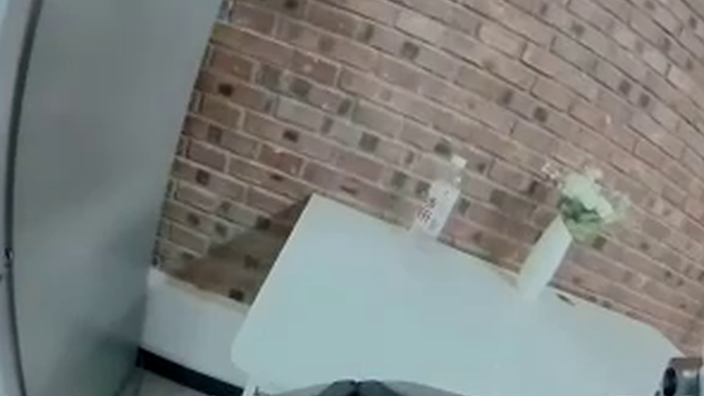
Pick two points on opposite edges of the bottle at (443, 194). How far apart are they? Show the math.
Physical span: about 18.5 cm
Edges: (423, 233), (464, 158)
Span in pixels = sqrt((464 - 423)^2 + (233 - 158)^2) = 85 px
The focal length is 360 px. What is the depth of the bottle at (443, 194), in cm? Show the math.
Depth = focal length * physical span / span in pixels = 360 * 18.5 / 85 = 78.4 cm
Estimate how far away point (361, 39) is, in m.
0.773
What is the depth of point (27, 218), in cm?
35.8
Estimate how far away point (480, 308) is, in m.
0.650
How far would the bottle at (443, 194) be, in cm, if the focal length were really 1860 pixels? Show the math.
Depth = focal length * physical span / span in pixels = 1860 * 18.5 / 85 = 404.8 cm
